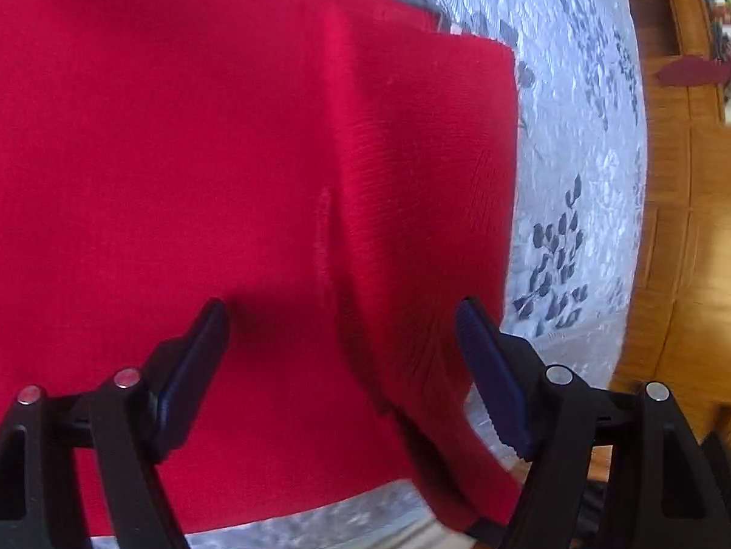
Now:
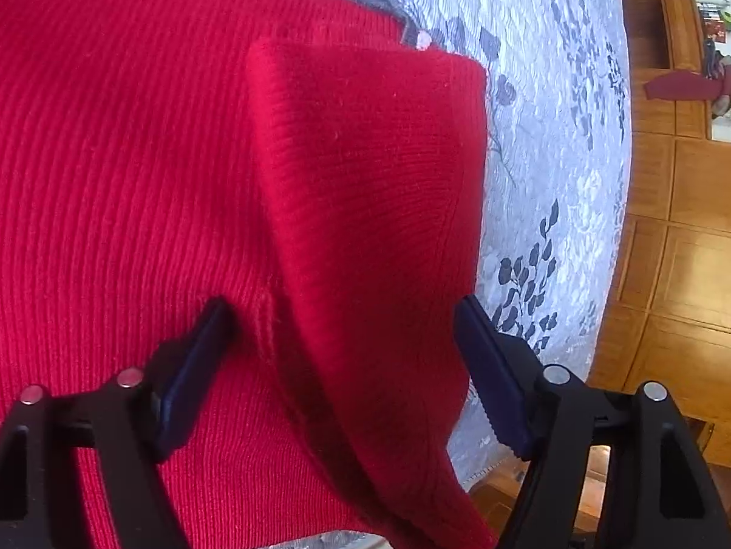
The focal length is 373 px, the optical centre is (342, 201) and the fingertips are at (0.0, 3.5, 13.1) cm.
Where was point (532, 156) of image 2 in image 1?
[553, 133]
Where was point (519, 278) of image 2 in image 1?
[551, 244]
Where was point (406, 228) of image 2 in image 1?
[449, 191]
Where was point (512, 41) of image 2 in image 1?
[528, 31]
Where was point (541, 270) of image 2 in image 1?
[570, 240]
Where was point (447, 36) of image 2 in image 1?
[473, 28]
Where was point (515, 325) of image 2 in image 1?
[550, 292]
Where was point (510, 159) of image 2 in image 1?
[535, 135]
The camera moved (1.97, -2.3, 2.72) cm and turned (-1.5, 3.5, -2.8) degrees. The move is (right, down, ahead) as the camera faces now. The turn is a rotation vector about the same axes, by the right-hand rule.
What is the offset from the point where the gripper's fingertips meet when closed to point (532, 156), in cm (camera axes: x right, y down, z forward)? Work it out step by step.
In image 1: (553, 133)
Lens distortion: too large to triangulate
Depth by eye ≈ 27.0 cm
Right of the camera ≈ 15.2 cm
Down from the camera ≈ -3.6 cm
Offset = (right, down, depth) − fingertips = (15.2, -3.6, 27.0) − (0.0, 3.5, 13.1) = (15.2, -7.1, 13.9) cm
Between the fingers? no
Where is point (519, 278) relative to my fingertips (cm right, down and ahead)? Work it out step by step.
In image 1: (551, 244)
Lens distortion: noticeable, but triangulation still works here
Without the rotation = (551, 244) rotated by (1.5, -3.5, 2.8) degrees = (519, 242)
Parallax in y = 242 − 278 = -36 px
Pixels from centre = 242 − 201 = 41 px
Depth = (focal length × move down − pixels from centre × move ahead) / parallax = (373 × (-2.3) − 41 × 2.72) / (-36) = (-857.9 − 111.52) / (-36) = -969.42 / (-36) = 26.9 cm
Right of the camera ≈ 14.1 cm
Down from the camera ≈ 6.1 cm
Offset = (right, down, depth) − fingertips = (14.1, 6.1, 26.9) − (0.0, 3.5, 13.1) = (14.1, 2.6, 13.8) cm
Between the fingers? no
